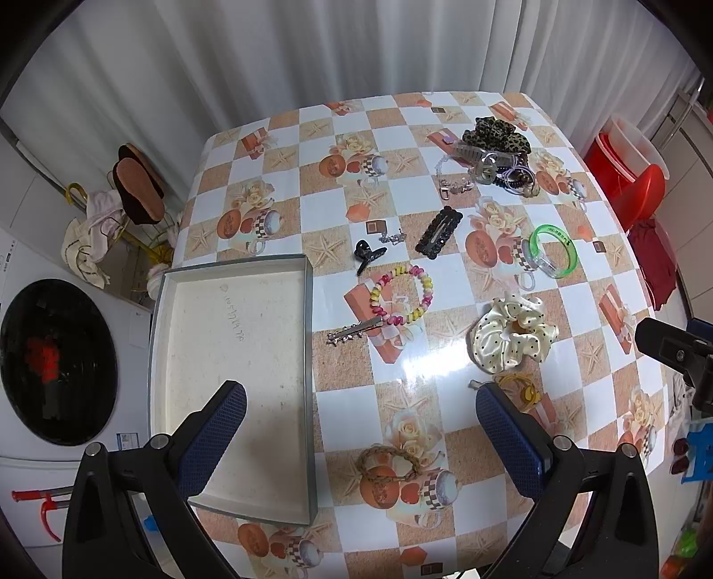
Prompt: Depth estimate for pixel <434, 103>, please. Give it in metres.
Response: around 0.429 metres

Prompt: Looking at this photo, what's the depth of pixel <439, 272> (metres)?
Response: around 0.315 metres

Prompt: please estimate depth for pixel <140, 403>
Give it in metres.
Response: around 0.749 metres

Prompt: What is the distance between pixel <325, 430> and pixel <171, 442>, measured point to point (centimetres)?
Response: around 22.6 centimetres

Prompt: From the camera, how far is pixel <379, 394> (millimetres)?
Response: around 279 millimetres

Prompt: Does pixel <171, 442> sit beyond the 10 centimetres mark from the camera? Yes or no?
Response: no

